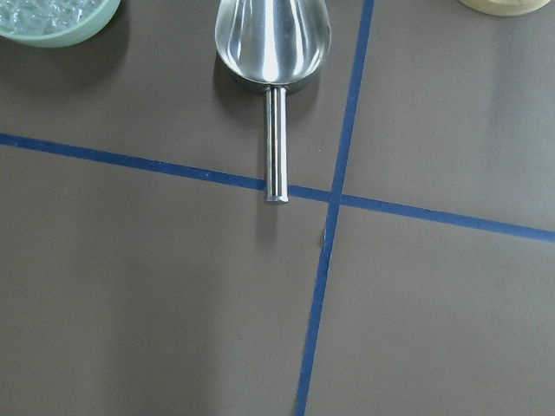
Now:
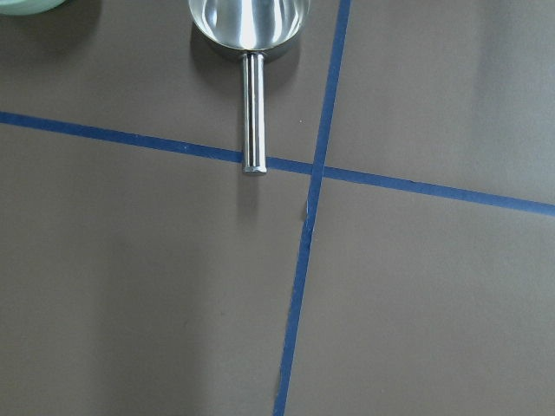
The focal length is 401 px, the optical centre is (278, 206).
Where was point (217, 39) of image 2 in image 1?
[241, 73]
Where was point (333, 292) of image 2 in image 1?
[350, 319]
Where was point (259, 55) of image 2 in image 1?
[282, 89]
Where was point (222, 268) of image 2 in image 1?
[241, 293]
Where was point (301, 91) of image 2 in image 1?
[320, 121]
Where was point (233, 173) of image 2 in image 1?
[254, 201]
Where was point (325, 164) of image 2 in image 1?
[343, 192]
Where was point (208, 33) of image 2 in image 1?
[232, 66]
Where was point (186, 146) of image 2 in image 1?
[208, 174]
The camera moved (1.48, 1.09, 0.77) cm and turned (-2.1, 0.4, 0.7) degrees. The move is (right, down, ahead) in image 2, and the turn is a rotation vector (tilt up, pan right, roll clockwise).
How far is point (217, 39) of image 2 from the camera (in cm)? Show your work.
In image 1: (241, 73)
Lens distortion: small
With the camera's turn undone = (241, 73) rotated by (2.1, -0.4, -0.7) degrees = (236, 57)
Parallax in x = 236 - 217 = 19 px
Pixels from centre = 236 - 278 = -42 px
Depth = (focal length * move right - pixels from centre * move ahead) / parallax = (401 * 1.48 - (-42) * 0.77) / 19 = (593.48 - (-32.34)) / 19 = 625.82 / 19 = 32.9 cm
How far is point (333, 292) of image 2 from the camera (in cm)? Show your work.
In image 1: (350, 319)
Lens distortion: small
With the camera's turn undone = (350, 319) rotated by (2.1, -0.4, -0.7) degrees = (348, 302)
Parallax in x = 348 - 333 = 15 px
Pixels from centre = 348 - 278 = 70 px
Depth = (focal length * move right - pixels from centre * move ahead) / parallax = (401 * 1.48 - 70 * 0.77) / 15 = (593.48 - 53.9) / 15 = 539.58 / 15 = 36.0 cm
